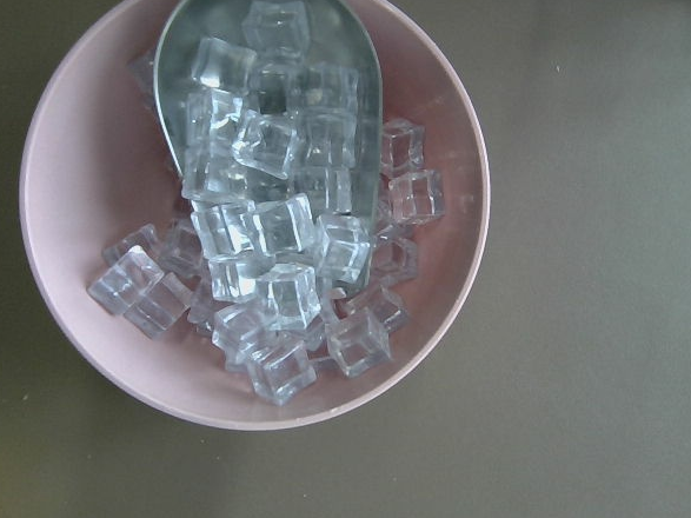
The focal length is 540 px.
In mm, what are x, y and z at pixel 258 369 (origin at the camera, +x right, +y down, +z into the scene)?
(-40, 51, 251)

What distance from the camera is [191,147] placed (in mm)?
241

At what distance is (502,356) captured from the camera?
33.1cm

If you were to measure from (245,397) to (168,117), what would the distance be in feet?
0.434

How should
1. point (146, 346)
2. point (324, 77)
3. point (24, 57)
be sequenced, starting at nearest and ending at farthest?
1. point (324, 77)
2. point (146, 346)
3. point (24, 57)

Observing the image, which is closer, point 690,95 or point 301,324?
point 301,324

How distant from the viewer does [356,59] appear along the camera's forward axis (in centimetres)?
22.6

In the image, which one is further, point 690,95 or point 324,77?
point 690,95

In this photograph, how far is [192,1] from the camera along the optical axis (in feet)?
0.715

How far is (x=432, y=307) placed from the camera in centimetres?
25.1

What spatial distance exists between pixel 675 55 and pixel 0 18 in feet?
1.346

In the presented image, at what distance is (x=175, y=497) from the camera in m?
0.329

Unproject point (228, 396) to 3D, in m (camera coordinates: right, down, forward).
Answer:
(-0.055, 0.064, 0.256)

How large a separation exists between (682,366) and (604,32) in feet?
0.686

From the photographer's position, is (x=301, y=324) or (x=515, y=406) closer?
(x=301, y=324)

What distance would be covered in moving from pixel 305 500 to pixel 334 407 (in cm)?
13.0

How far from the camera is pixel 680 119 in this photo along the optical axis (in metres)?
0.331

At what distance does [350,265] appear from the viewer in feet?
0.781

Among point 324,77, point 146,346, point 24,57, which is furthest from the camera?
point 24,57

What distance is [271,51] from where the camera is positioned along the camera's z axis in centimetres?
24.0

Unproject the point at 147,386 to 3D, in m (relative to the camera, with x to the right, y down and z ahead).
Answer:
(-0.086, 0.056, 0.238)

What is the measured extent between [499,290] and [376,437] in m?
0.116

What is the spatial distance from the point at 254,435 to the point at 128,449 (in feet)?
0.251
